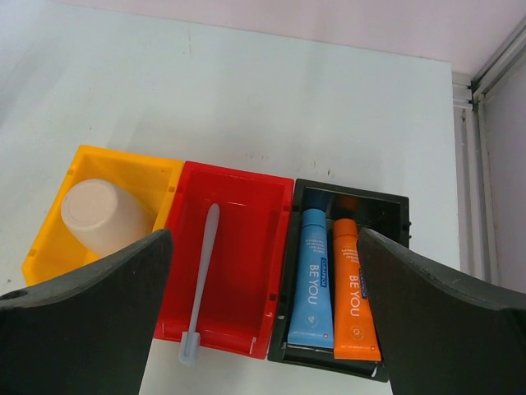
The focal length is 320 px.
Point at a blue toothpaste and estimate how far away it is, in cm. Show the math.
Position in the image: (311, 322)
Edges: (310, 209), (310, 346)
Span in pixels = 346 - 209 = 137 px
Physical span ≈ 14.6 cm
Depth = focal length * physical span / span in pixels = 320 * 14.6 / 137 = 34.1 cm
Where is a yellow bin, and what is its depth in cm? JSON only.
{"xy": [150, 177], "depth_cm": 37.1}
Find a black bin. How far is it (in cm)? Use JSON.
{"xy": [382, 213], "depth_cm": 35.8}
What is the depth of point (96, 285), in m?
0.083
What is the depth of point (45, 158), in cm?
43.7
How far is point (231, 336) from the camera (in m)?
0.311
